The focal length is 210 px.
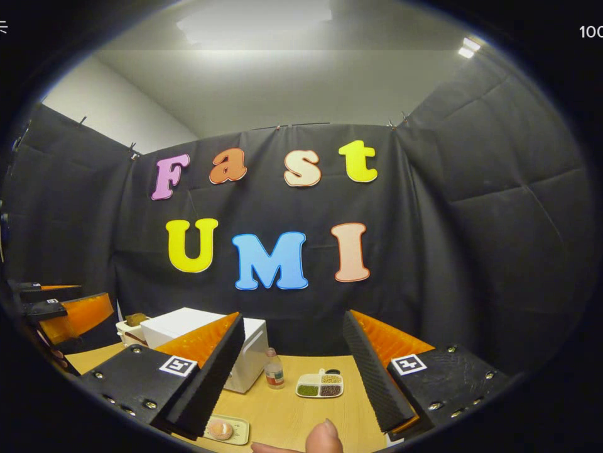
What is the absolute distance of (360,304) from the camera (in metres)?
0.78

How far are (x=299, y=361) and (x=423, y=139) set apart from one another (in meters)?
1.26

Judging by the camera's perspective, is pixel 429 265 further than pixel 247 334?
Yes

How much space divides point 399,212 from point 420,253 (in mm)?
234

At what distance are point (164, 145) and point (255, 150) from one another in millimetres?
1936

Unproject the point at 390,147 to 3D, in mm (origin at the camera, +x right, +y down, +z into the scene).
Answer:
(501, -501, 969)

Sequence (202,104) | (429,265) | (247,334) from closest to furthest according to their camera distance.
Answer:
(247,334)
(429,265)
(202,104)

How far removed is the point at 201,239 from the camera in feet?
2.96

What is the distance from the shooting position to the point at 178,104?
5.782 ft

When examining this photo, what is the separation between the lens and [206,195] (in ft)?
3.15

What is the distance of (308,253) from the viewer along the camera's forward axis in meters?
0.86

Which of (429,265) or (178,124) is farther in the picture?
(178,124)

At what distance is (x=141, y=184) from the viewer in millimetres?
976

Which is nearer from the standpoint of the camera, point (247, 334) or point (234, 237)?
point (247, 334)

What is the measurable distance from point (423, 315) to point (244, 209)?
96.0cm

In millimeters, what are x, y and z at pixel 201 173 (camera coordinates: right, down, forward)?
(-558, -340, 1001)

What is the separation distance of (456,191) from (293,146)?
841mm

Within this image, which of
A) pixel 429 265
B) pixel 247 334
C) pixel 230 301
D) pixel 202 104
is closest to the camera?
pixel 247 334

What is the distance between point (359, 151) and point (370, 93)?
5.357ft

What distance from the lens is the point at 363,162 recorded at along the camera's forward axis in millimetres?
962

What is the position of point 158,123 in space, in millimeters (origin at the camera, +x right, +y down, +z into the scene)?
(-1808, -1533, 1750)

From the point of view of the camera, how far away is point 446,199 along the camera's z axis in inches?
24.60

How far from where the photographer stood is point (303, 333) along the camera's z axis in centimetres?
76.6
